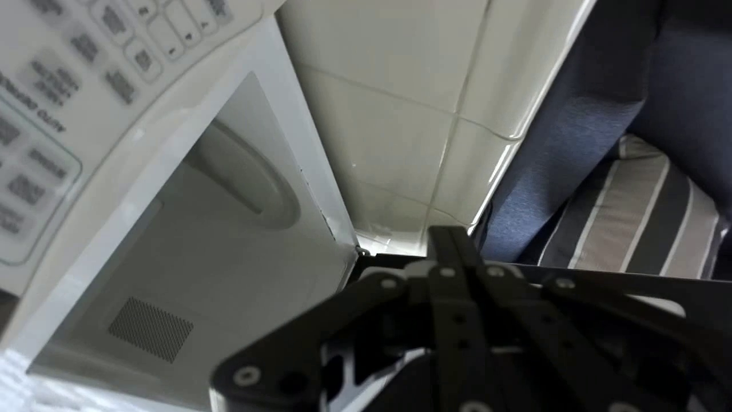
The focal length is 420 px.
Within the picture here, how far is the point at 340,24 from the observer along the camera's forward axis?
0.308m

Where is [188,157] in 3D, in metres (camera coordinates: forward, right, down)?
(0.502, -0.216, -0.060)

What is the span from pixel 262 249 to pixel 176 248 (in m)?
0.112

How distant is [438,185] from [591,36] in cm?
46.2

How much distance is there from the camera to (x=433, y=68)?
30.3 centimetres

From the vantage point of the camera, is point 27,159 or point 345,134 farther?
point 345,134

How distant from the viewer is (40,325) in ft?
0.551

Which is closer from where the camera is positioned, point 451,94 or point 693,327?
point 693,327

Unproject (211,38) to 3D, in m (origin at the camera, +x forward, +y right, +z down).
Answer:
(0.212, -0.079, -0.085)

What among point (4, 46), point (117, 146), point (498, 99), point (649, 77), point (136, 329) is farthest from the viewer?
point (649, 77)

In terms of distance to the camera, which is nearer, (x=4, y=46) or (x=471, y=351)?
(x=471, y=351)

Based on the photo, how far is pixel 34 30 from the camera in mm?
144

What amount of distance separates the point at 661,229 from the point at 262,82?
0.801 m

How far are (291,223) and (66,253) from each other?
0.374 m

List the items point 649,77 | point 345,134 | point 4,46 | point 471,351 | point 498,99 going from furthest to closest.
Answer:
point 649,77, point 345,134, point 498,99, point 4,46, point 471,351

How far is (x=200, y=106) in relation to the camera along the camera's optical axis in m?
0.215

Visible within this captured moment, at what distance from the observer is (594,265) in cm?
78.4

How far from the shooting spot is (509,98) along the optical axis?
0.955ft

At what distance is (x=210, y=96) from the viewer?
0.724 ft

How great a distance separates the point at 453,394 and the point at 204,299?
0.532 meters

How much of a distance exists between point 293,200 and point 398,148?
0.481 feet

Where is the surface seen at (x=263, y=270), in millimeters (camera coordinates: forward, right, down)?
(562, -141, 84)

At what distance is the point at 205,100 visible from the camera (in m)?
0.218
